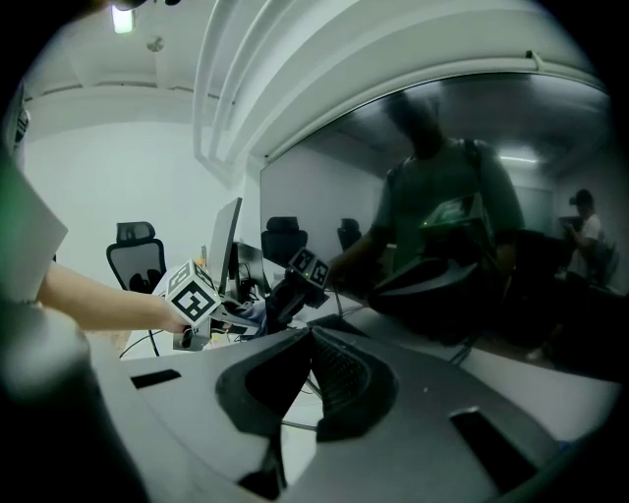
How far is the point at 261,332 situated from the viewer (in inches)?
11.35

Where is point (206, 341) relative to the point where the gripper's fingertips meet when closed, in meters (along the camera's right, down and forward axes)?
(-0.188, 0.106, 0.104)

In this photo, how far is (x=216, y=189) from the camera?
5.131 feet

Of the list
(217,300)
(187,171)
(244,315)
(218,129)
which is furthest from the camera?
(187,171)

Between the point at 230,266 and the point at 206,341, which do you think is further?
the point at 230,266

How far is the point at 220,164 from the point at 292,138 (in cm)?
129.2

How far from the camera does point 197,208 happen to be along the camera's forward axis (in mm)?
1441

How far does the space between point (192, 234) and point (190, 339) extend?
5.728ft

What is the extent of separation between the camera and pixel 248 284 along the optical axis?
782 millimetres

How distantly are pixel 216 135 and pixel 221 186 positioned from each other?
0.674m

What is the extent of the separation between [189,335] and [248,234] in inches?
43.61

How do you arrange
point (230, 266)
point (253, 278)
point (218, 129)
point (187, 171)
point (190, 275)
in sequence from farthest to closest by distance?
point (187, 171) → point (218, 129) → point (253, 278) → point (230, 266) → point (190, 275)

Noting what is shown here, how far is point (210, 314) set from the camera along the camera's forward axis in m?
0.202

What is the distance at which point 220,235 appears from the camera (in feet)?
1.615

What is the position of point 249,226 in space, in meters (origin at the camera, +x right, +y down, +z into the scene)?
(-0.561, -0.230, 1.200)

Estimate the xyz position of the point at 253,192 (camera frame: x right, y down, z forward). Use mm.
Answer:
(-534, -531, 1180)

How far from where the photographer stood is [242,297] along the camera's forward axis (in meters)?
0.629

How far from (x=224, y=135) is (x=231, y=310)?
1891 millimetres

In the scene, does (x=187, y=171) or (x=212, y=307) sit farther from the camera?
(x=187, y=171)

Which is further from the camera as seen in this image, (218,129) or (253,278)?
(218,129)

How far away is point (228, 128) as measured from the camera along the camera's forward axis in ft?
3.919

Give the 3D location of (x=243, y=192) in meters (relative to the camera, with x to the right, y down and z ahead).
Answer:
(-0.610, -0.523, 1.145)

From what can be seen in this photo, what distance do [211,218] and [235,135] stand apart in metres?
0.979

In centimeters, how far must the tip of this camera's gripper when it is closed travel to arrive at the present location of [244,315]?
23.8

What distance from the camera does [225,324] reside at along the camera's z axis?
0.233 metres

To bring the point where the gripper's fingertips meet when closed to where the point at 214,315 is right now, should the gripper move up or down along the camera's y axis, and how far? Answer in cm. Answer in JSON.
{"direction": "down", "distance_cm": 5.0}
